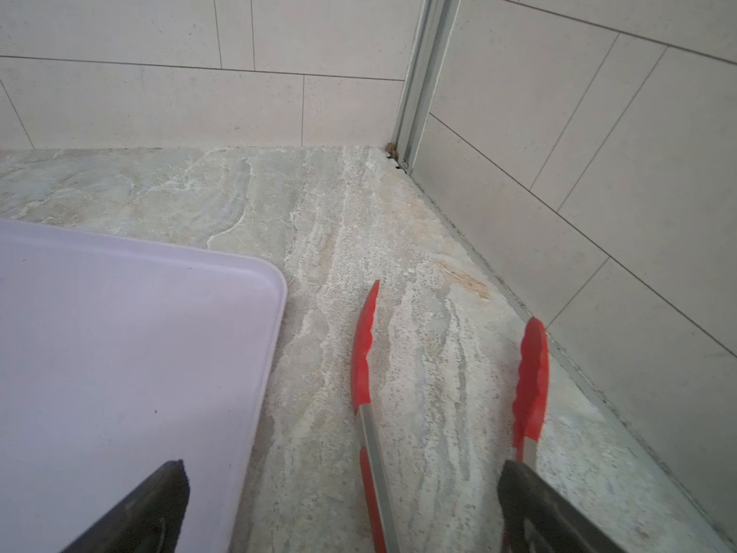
Would you say the point at (522, 129) or the point at (306, 149) is farther from the camera?
the point at (306, 149)
Could you estimate how much farther the point at (523, 263) is from the camera than the point at (697, 193)? No need to be exact.
12 centimeters
Quick sanity check: the point at (94, 26) more than 50 centimeters out from the camera?
no
Which is nearest the camera out of the point at (499, 490) and the point at (455, 352)?
the point at (499, 490)
I need the actual distance from the point at (455, 352) to the point at (522, 129), not the on-screen one. No need to be exact.
24 centimeters
